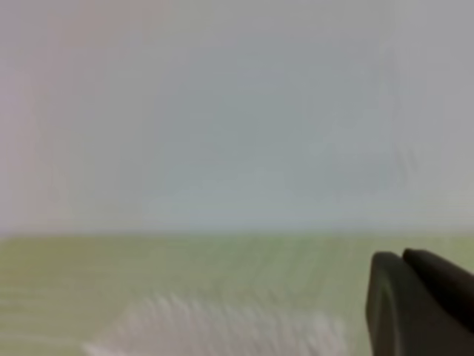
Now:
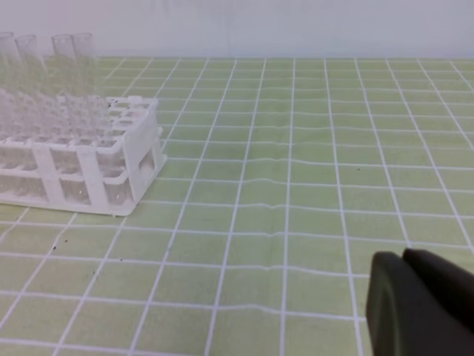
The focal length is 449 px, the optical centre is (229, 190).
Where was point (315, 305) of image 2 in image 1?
out of view
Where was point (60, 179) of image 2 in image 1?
out of view
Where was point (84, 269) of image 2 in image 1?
out of view
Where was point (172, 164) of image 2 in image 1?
out of view
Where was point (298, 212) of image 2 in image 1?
out of view
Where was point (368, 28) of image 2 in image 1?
out of view
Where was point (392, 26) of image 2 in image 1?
out of view
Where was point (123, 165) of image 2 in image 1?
out of view
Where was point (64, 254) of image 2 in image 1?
out of view
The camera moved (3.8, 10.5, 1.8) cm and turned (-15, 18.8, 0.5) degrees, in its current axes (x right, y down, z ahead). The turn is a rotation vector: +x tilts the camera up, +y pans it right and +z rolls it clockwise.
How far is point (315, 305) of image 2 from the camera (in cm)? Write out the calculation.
Same point in image 1: out of view, so can't triangulate
Depth ≈ 31.4 cm
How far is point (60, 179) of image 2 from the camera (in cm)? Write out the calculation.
Same point in image 1: out of view, so can't triangulate
Depth ≈ 42.2 cm
